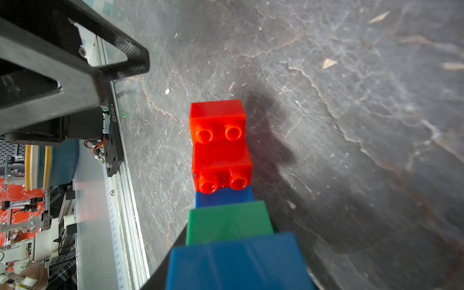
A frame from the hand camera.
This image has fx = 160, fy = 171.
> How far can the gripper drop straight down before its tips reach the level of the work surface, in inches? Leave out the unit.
1.0
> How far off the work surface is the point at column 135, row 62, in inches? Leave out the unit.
2.2
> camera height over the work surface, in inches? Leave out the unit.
3.9
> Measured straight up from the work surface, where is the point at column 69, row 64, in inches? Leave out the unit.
3.6
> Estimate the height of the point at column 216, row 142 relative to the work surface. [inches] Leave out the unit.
1.2
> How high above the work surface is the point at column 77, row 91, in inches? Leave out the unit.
3.5
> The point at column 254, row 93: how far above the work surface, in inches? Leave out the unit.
0.0
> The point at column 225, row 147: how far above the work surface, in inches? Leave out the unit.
1.2
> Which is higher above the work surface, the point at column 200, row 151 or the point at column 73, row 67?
point at column 73, row 67
